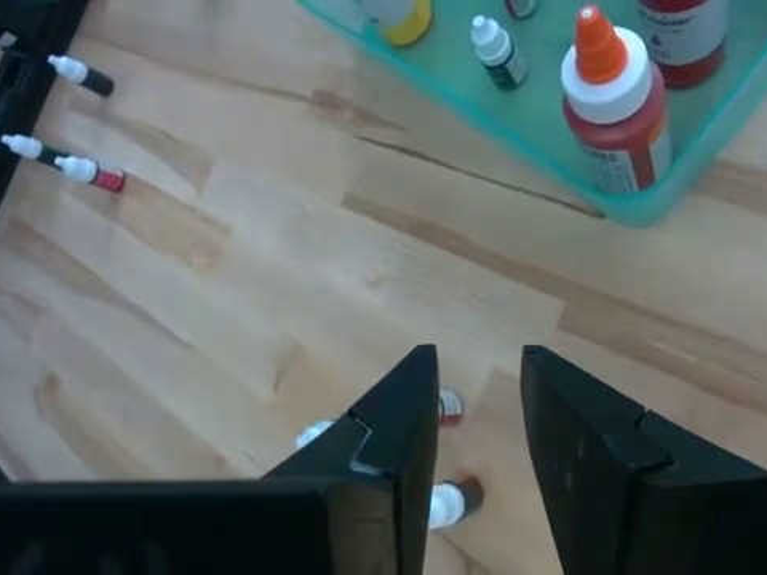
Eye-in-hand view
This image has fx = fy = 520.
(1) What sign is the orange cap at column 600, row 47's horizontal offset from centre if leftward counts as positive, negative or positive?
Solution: negative
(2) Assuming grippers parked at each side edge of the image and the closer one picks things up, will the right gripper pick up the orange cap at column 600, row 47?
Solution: yes
